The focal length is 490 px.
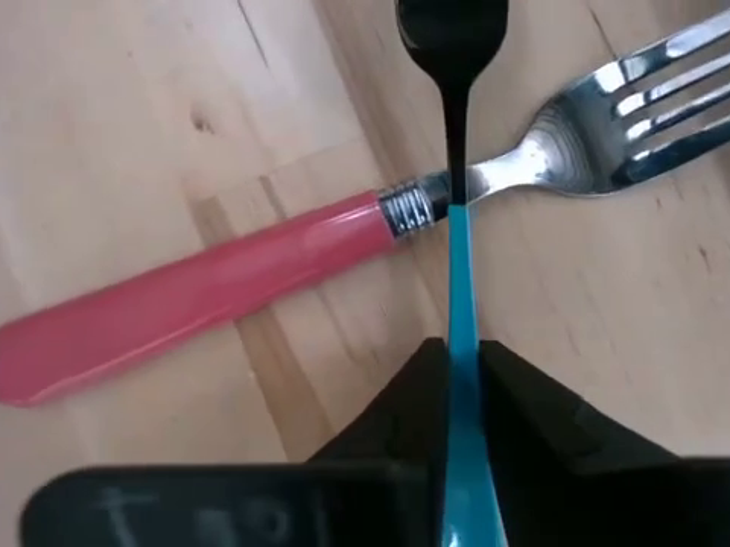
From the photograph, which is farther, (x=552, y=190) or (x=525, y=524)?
(x=552, y=190)

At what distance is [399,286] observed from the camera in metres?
0.111

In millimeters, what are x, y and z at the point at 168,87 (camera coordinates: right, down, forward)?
(-45, -43, 118)

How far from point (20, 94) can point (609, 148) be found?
0.134 meters

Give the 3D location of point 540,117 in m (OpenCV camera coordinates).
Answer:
(0.038, -0.034, 0.104)

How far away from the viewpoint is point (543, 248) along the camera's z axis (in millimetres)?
107

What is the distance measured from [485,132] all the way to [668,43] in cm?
4.2

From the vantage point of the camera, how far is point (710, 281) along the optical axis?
0.102m

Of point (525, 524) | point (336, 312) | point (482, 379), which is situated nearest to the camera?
point (525, 524)

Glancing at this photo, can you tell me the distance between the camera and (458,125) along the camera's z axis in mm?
92

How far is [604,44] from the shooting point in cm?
10.5

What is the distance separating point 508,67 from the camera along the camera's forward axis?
10.8 centimetres

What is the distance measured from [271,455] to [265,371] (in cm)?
1.9

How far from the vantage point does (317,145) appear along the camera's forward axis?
0.113 meters

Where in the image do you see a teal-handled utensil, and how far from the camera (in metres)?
(461, 350), 0.098 metres

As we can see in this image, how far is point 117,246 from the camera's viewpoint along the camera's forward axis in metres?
0.120

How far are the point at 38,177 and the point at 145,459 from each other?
7.0 centimetres

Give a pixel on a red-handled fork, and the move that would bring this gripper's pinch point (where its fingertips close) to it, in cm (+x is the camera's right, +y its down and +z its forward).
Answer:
(230, 297), offset (-5.1, -1.4, 0.2)

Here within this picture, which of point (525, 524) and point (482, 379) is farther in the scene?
point (482, 379)
